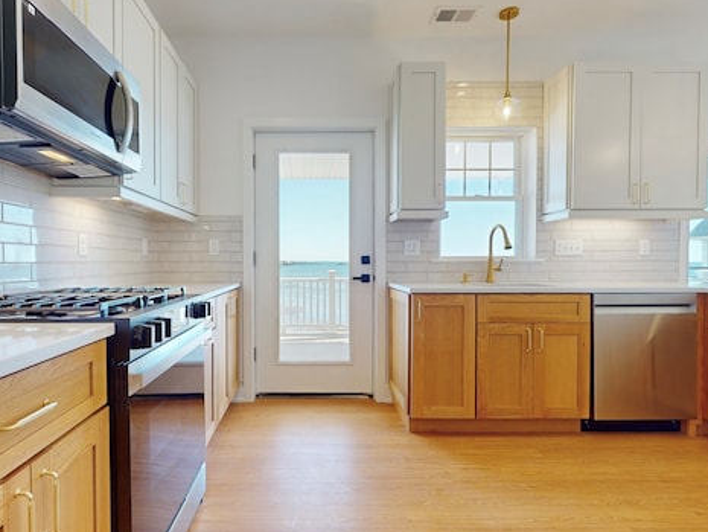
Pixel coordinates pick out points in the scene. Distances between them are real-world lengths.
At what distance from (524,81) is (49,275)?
323 centimetres

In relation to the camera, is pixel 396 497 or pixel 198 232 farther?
pixel 198 232

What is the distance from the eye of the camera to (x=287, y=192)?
339 cm

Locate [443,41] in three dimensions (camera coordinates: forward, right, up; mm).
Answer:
(3394, 616, 1573)

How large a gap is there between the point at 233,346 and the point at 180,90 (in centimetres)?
165

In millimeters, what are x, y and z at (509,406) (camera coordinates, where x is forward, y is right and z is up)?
(2789, 871, -799)

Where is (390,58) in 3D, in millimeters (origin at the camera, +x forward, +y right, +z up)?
(3367, 245, 1461)

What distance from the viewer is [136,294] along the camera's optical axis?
1.56 meters

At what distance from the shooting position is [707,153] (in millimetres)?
3262

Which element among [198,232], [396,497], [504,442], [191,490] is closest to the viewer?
[191,490]

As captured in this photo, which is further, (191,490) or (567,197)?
(567,197)

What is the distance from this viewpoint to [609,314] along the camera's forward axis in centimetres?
285

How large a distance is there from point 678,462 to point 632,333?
2.26 ft

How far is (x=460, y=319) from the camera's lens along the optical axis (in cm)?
275

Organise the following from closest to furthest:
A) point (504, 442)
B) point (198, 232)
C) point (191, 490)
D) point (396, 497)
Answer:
point (191, 490), point (396, 497), point (504, 442), point (198, 232)

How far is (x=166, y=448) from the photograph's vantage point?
140 centimetres

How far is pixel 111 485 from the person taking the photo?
3.62ft

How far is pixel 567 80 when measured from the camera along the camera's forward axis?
10.4 ft

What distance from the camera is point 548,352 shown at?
110 inches

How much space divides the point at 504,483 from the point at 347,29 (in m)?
2.86

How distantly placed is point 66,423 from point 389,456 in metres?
1.83

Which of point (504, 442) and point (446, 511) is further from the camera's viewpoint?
point (504, 442)

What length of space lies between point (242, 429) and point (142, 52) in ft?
6.86
